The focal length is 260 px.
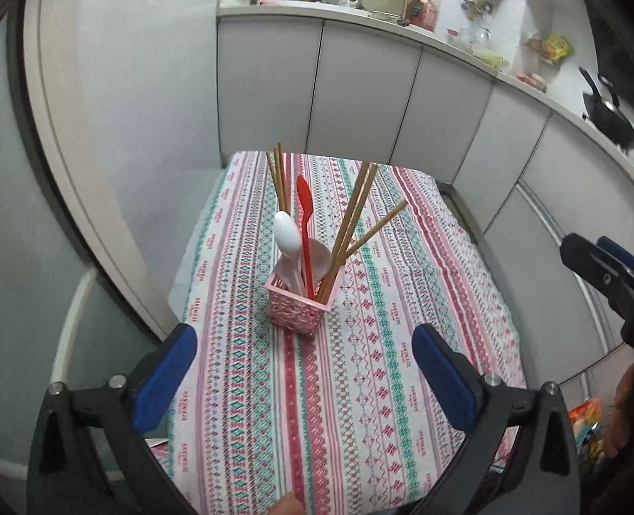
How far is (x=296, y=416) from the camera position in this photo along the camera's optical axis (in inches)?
10.50

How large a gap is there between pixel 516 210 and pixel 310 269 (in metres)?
0.943

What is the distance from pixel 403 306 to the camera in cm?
39.7

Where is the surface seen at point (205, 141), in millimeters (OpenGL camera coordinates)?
(-409, 432, -809)

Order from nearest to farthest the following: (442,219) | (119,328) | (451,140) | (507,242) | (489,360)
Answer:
(119,328)
(489,360)
(442,219)
(507,242)
(451,140)

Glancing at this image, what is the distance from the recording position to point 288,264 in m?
0.272

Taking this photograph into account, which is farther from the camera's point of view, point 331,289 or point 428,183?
point 428,183

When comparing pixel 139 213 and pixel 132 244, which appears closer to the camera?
pixel 132 244

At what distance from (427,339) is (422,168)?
48.97 inches

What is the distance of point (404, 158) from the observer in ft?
3.616

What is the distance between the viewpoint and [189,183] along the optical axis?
2.433 feet

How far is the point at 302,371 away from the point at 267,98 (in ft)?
3.140

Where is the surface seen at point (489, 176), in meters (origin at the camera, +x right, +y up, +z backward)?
(0.781, 0.360, -0.919)

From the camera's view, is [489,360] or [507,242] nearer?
[489,360]

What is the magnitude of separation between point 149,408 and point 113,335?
304 millimetres

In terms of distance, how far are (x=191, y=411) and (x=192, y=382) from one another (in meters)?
0.040

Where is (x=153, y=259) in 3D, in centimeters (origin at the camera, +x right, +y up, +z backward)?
(-41.7, -0.4, -55.8)

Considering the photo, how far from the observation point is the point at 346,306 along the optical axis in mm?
381

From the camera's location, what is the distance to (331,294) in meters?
0.278

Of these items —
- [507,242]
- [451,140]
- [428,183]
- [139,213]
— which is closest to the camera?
[139,213]

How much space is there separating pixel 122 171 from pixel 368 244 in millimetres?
509

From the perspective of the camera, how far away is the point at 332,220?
0.506 meters

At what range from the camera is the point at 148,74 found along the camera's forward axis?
35.0 centimetres
